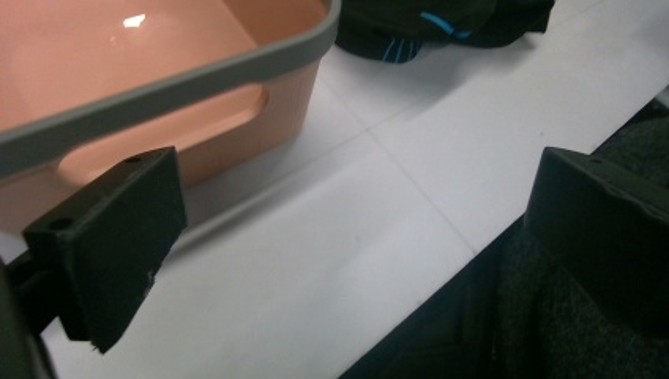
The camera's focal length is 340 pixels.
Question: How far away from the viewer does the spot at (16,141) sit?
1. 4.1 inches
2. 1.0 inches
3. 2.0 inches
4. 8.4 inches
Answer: 1.

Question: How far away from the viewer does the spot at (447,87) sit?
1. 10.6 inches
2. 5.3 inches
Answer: 1.

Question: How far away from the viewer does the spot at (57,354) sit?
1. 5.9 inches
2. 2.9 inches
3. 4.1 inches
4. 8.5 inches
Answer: 1.

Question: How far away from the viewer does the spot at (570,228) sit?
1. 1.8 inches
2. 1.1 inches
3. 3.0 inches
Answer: 3.

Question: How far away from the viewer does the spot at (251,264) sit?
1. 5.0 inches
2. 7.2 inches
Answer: 2.

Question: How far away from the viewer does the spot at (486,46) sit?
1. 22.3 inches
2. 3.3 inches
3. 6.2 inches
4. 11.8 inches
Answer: 4.

